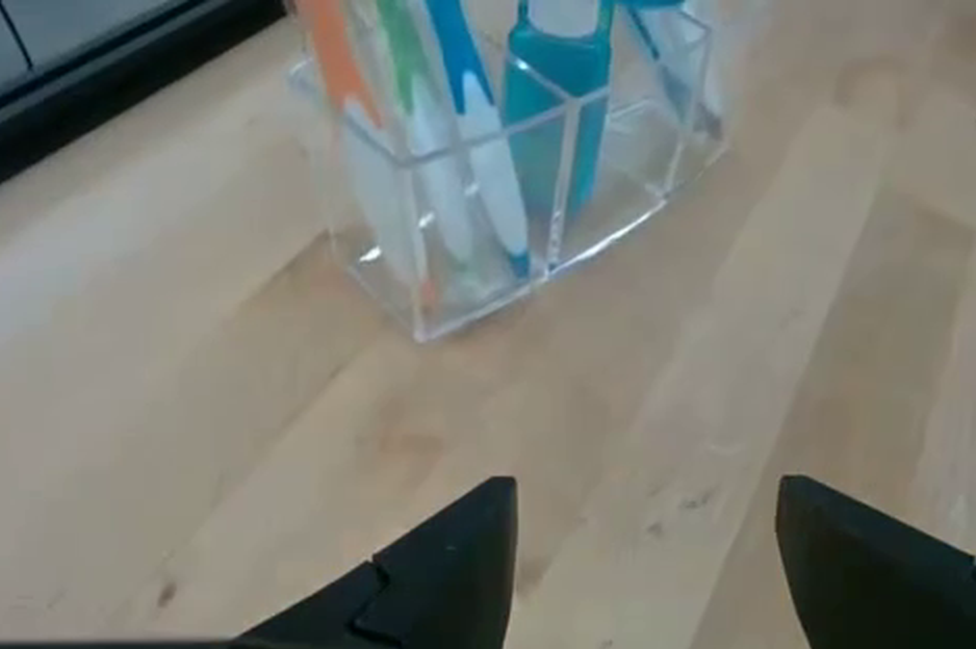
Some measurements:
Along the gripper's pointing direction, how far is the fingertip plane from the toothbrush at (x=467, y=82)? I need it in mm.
130 mm

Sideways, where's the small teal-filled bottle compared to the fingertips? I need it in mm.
left by 17 mm

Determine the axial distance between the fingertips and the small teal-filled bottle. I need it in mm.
147 mm

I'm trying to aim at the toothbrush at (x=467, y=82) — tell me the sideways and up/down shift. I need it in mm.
left by 46 mm and up by 71 mm

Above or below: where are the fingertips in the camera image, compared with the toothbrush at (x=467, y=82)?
below

